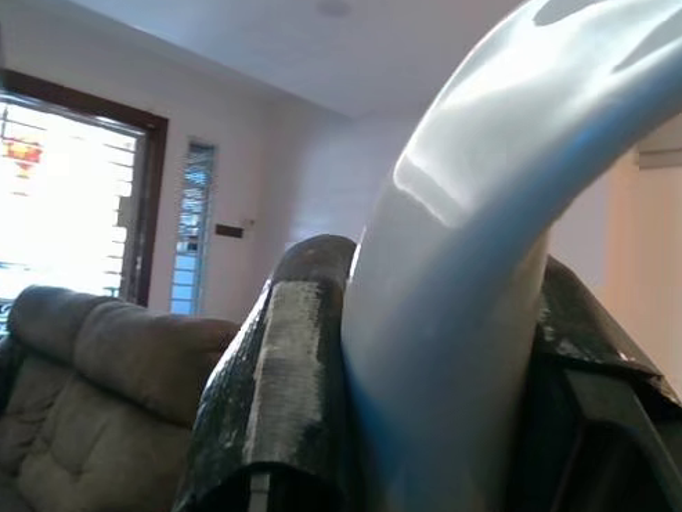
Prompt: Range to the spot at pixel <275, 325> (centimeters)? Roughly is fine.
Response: 7cm

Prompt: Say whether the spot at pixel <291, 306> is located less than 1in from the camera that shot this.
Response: no

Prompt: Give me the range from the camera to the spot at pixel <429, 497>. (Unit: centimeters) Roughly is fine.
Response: 6cm

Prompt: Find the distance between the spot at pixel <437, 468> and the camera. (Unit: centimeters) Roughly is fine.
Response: 6cm

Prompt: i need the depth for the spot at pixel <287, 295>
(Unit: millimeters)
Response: 69mm

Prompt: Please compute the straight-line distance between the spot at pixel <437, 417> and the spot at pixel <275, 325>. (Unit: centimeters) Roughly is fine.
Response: 2cm

